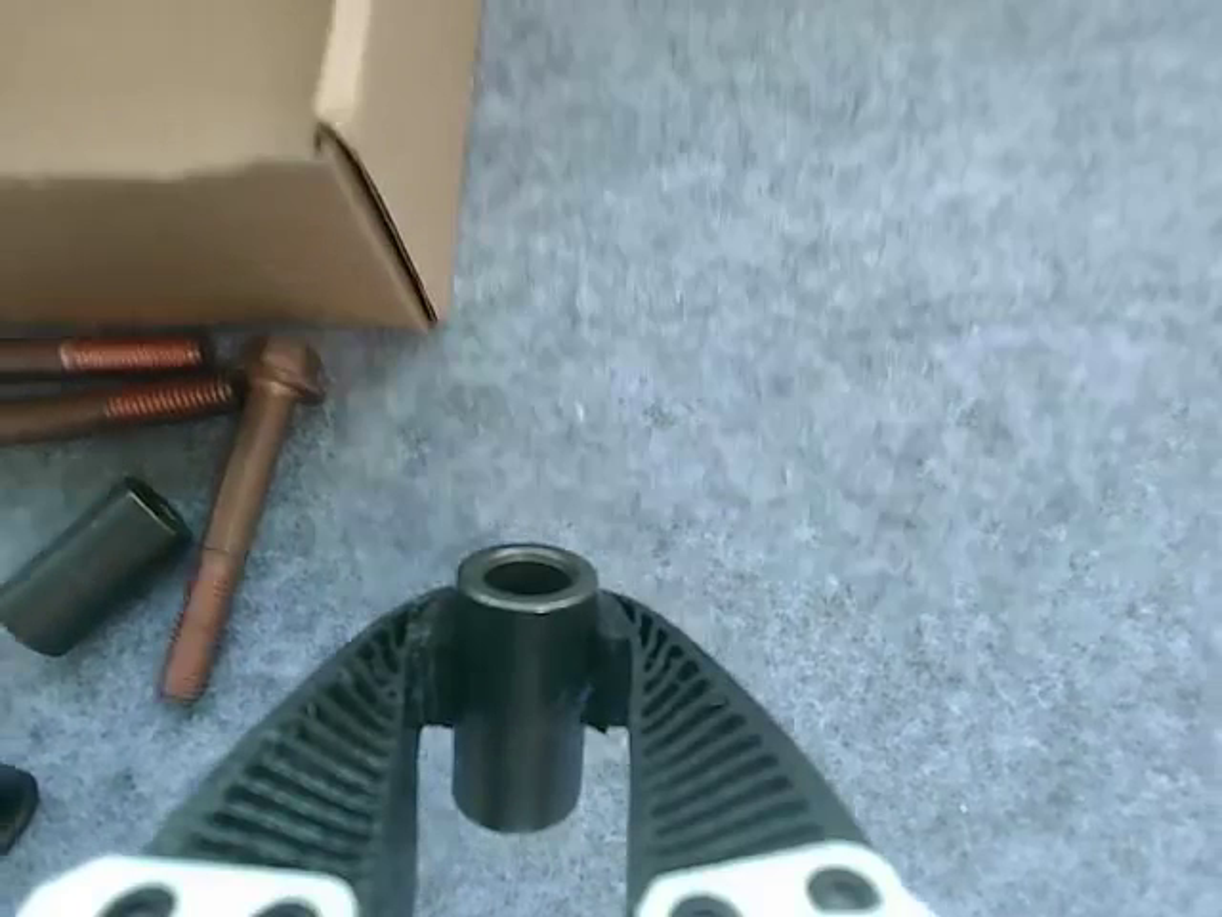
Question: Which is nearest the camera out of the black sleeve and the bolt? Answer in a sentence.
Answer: Pretty sure it's the black sleeve.

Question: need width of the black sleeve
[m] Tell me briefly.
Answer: Approximately 0.019 m.

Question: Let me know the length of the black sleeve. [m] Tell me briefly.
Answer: 0.038 m.

